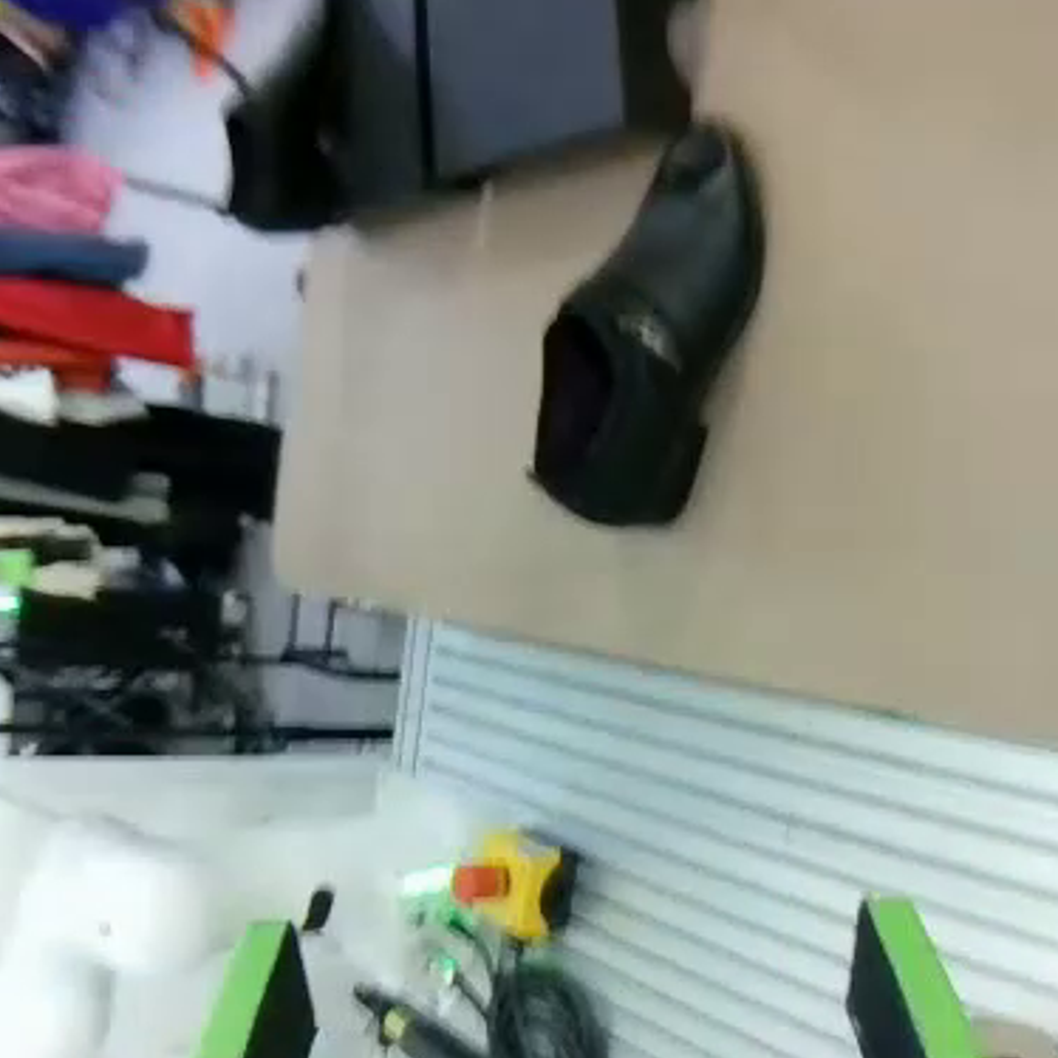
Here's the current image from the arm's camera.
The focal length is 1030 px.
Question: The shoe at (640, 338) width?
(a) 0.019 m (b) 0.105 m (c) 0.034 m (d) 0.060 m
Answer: (b)

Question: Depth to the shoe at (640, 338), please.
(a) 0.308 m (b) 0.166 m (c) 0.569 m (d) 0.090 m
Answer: (c)

